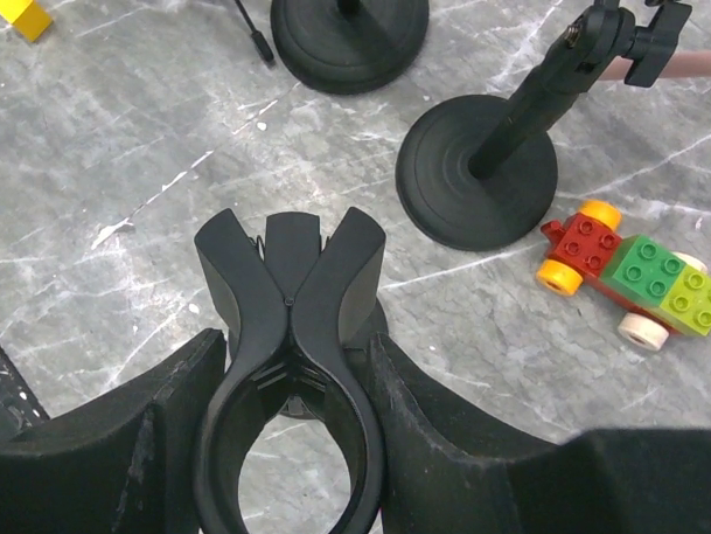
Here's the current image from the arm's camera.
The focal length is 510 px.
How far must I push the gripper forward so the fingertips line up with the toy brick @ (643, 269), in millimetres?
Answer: 118
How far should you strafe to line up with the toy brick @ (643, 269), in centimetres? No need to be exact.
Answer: right: 20
